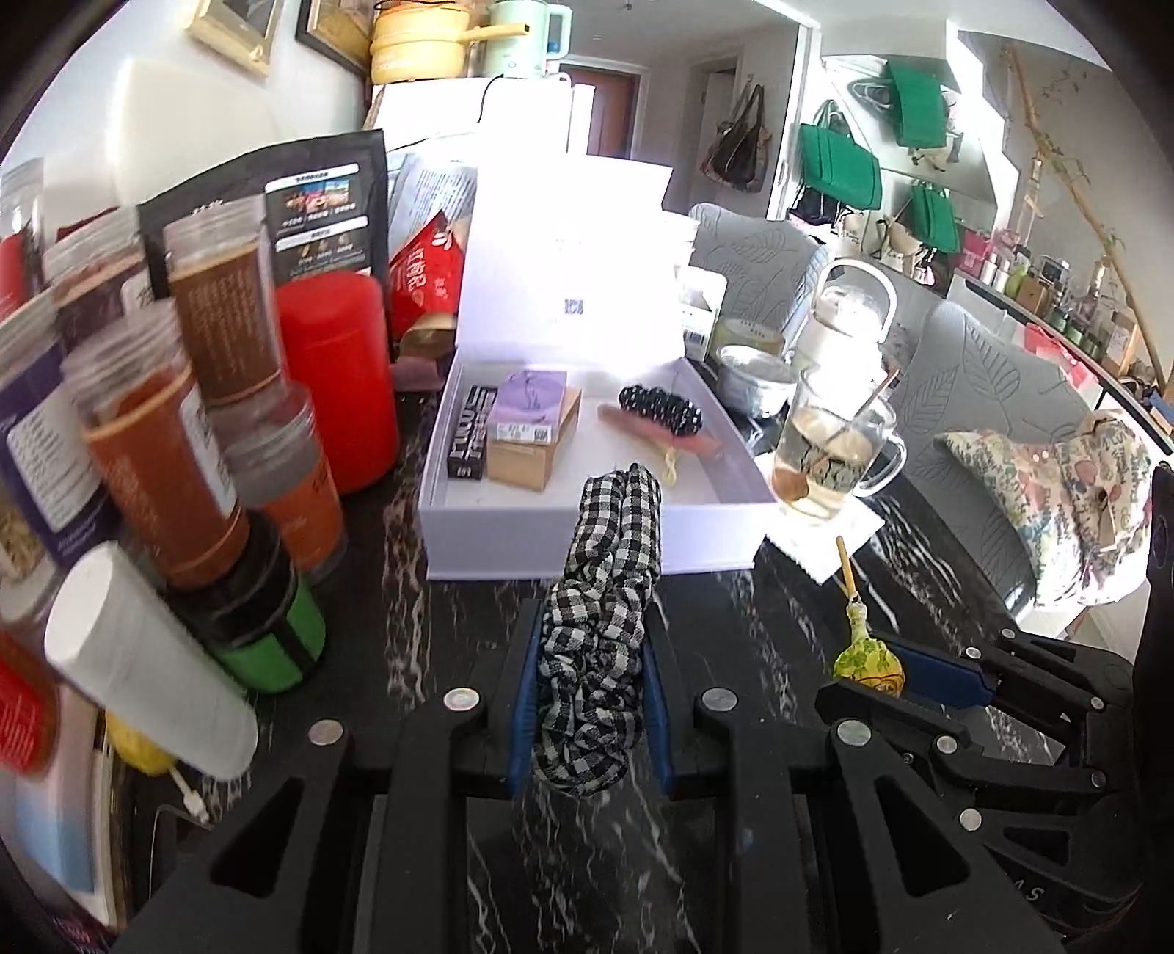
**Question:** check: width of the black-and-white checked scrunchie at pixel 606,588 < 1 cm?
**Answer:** no

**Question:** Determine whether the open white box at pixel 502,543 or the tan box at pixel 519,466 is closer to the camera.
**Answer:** the open white box

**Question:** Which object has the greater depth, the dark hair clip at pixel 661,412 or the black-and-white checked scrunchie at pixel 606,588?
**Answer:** the dark hair clip

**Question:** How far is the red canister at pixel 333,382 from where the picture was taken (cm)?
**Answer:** about 25.5 cm

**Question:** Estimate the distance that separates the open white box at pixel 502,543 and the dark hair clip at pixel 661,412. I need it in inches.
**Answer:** about 6.9 in

